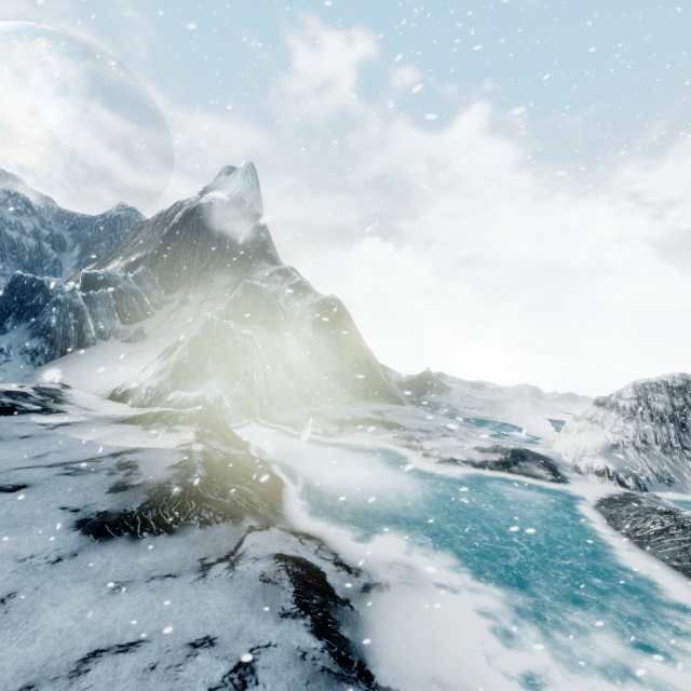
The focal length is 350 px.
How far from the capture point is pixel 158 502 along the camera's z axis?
7.26 meters

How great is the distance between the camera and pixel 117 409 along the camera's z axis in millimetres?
17500

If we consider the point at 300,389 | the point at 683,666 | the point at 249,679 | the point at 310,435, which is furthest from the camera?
the point at 300,389

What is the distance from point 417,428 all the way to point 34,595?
62.9 feet

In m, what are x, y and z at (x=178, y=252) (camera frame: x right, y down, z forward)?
(-20.20, -11.31, 41.84)

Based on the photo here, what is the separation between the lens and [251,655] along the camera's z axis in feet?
13.5

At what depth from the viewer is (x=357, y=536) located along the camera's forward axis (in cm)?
810

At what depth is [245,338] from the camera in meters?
25.2

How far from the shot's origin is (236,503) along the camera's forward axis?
7.86 m

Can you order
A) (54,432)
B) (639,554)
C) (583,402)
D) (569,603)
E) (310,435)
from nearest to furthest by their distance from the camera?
(569,603), (639,554), (54,432), (310,435), (583,402)

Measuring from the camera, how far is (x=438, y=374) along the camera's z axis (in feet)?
255

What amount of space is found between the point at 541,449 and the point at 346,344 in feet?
62.8

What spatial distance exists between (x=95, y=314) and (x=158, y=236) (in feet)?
58.5

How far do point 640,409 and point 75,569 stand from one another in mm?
22612

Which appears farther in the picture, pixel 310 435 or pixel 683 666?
pixel 310 435

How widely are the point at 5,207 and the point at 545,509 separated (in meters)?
87.9

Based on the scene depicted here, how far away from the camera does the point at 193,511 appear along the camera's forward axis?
7.28 meters

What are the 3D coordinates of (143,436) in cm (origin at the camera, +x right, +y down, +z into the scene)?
(-717, 323, 1223)

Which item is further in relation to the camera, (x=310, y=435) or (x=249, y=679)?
(x=310, y=435)

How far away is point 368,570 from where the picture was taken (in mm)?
6500

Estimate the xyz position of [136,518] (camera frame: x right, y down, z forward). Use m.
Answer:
(-4.12, 3.42, 6.82)

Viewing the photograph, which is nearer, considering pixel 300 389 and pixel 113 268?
pixel 300 389

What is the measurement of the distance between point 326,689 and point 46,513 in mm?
6277
